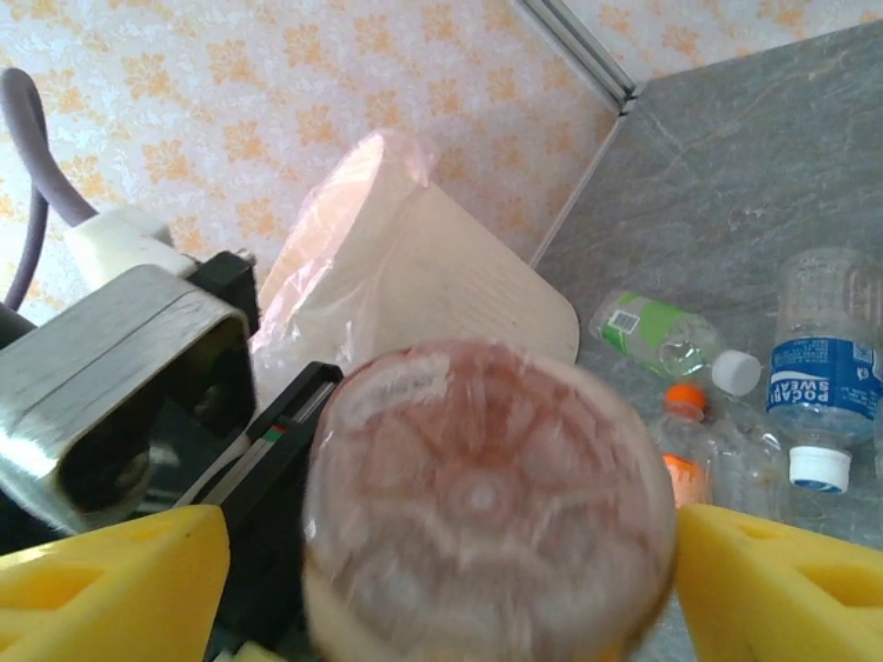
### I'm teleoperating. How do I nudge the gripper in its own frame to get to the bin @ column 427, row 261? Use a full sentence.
It's 1.9 cm to the left, 9.0 cm down and 40.2 cm forward.

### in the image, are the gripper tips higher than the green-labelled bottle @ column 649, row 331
No.

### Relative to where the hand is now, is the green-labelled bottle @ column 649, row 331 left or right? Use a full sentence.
Horizontally, the green-labelled bottle @ column 649, row 331 is offset from the gripper to the right.

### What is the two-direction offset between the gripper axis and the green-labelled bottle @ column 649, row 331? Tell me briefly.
Go 17.2 cm to the right and 13.3 cm down.

